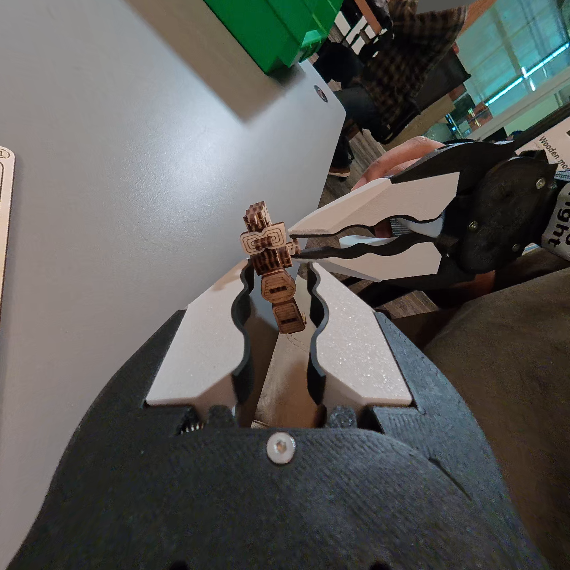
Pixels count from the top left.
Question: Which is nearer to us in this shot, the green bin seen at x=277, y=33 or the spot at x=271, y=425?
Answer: spot at x=271, y=425

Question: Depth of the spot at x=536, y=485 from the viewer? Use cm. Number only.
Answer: 14.5

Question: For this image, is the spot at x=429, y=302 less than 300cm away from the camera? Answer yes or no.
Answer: Yes.

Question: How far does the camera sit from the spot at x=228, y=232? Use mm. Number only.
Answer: 170

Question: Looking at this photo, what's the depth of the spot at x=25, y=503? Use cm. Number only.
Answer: 7.5

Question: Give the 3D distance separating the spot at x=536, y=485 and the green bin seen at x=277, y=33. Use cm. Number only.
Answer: 45.8

